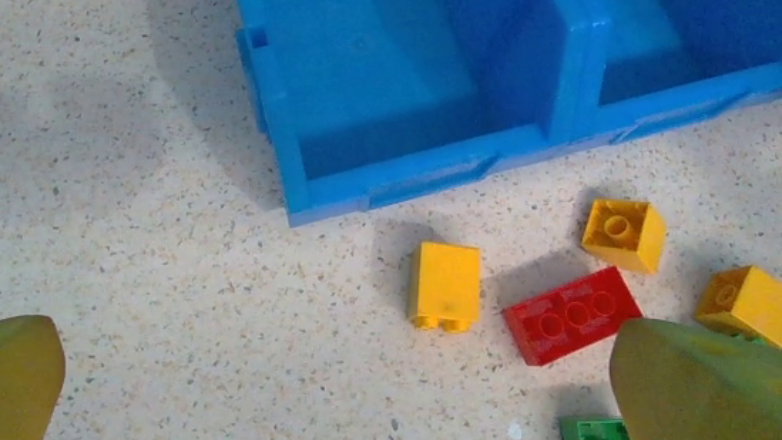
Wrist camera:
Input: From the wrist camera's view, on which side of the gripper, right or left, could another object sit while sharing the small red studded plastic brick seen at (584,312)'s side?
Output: right
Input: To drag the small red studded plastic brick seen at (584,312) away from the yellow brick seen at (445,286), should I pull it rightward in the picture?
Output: yes
